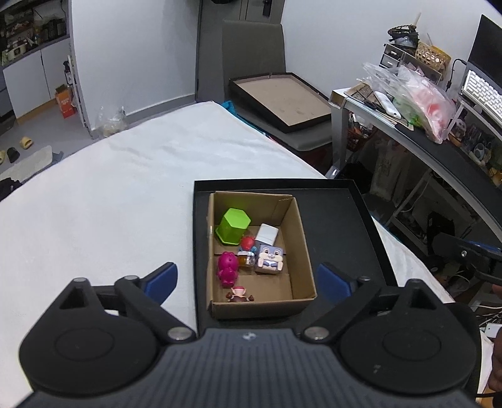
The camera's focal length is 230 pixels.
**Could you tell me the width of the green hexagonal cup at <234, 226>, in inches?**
1.9 inches.

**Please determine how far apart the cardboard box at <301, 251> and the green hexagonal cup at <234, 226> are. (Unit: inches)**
5.1 inches.

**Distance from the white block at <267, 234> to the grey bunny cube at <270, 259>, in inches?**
2.6 inches.

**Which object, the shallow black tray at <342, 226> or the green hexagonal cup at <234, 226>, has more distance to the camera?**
The shallow black tray.

